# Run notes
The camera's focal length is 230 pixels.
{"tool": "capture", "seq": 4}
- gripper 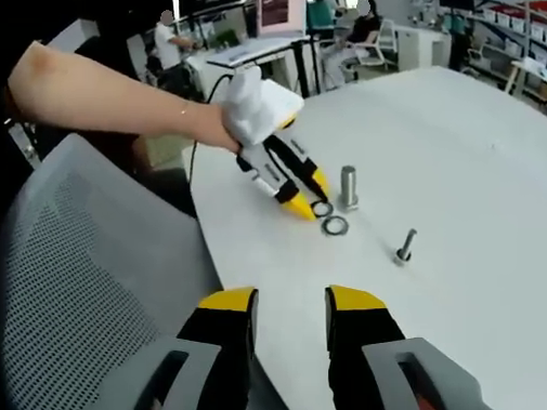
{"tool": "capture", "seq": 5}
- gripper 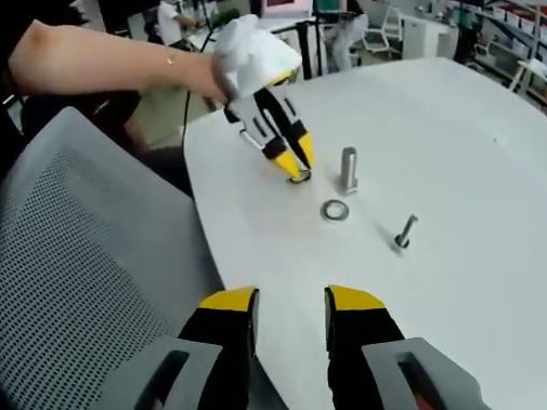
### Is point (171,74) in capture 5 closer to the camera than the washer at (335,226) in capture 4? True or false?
true

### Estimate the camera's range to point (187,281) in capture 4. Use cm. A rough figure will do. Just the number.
27

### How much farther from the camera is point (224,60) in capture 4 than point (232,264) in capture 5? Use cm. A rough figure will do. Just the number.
29

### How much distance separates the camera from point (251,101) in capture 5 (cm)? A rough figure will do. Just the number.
24

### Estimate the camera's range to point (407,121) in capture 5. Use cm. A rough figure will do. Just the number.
40

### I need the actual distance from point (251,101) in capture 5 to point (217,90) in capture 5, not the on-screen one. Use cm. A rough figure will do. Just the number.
4

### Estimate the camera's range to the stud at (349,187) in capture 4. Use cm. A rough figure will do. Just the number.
28

